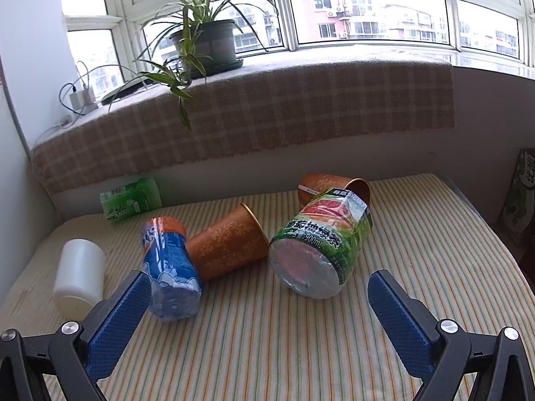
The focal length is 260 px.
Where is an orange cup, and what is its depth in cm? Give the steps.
Position in the image: (227, 241)
Endpoints: (192, 262), (260, 226)
Size in pixels = sqrt((260 - 192)**2 + (262 - 226)**2) = 77 px
Physical size ~ 8.5 cm
Depth = focal length * physical size / size in pixels = 260 * 8.5 / 77 = 28.7 cm
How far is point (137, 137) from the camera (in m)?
0.43
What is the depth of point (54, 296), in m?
0.23
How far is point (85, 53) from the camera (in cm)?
70.9
